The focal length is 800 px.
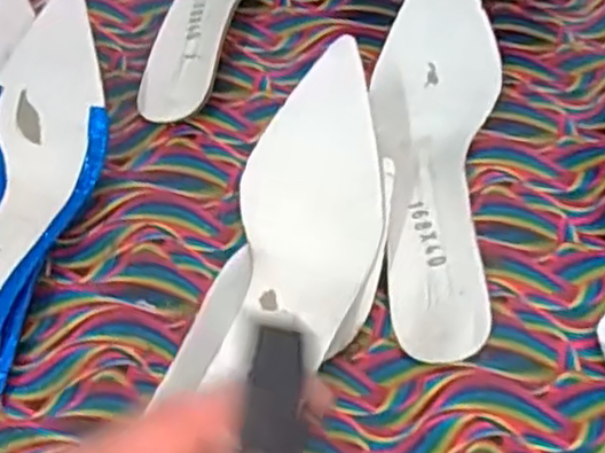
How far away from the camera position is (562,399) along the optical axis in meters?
0.43

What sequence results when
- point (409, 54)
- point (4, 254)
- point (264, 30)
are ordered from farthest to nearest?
point (264, 30)
point (409, 54)
point (4, 254)

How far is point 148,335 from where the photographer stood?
44.2 cm

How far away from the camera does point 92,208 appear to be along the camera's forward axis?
482mm

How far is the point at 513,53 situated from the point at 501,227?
0.478ft

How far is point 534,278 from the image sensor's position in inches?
18.61

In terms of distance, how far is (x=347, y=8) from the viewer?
58.5 centimetres

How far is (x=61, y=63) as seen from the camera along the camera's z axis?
0.47m

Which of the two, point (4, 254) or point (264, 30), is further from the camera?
point (264, 30)

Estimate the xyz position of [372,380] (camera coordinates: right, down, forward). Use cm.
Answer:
(3.7, 8.3, 43.2)

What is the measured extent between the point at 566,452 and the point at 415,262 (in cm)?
12.6

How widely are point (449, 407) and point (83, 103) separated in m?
0.27

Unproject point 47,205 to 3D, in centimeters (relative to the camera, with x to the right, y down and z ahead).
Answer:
(-14.9, -1.2, 45.7)

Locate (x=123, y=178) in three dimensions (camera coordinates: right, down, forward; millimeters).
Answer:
(-114, -31, 501)

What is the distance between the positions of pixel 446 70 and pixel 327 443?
9.67 inches

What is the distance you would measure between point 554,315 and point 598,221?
0.07 meters

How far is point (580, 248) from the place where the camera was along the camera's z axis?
484mm

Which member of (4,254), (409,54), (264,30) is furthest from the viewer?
(264,30)

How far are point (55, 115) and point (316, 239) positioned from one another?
0.586 feet

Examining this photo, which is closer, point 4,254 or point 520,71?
point 4,254

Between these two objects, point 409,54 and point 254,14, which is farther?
point 254,14

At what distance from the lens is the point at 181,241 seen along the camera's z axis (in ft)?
1.55

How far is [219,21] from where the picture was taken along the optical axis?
53.4 cm
